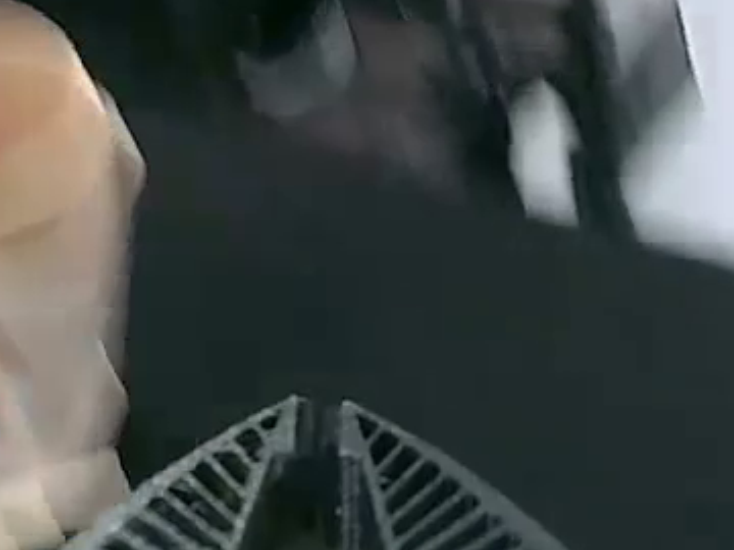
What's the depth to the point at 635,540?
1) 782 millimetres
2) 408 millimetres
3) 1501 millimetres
2)

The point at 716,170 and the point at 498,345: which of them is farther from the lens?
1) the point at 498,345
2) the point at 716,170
2)

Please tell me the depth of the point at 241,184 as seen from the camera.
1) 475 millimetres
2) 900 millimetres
1)

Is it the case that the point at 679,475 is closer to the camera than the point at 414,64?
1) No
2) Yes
2)

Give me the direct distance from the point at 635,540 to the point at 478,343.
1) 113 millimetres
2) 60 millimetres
1)

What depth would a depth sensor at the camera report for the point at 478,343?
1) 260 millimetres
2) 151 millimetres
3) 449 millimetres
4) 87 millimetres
3)

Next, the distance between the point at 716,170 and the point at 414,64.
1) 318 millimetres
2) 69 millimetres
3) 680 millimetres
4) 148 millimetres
3)

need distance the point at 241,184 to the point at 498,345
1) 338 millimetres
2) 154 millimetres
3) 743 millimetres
2)

